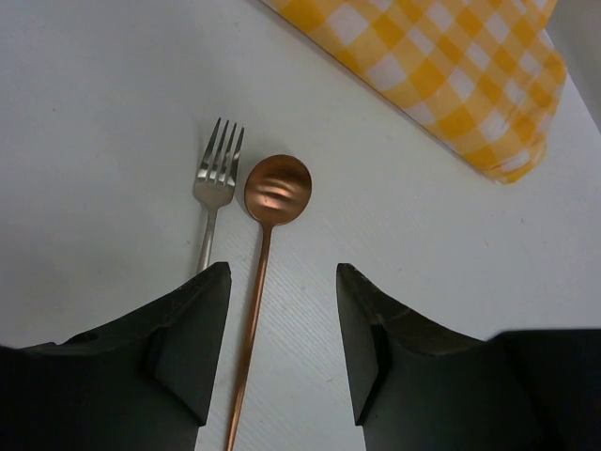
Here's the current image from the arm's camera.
the yellow-and-white checked cloth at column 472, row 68 horizontal side vs hand - right
lateral move to align with the spoon - 1.0 cm to the left
the silver fork left or right of hand - left
the silver fork forward offset from the fingertips along the tool axis - 10.6 cm
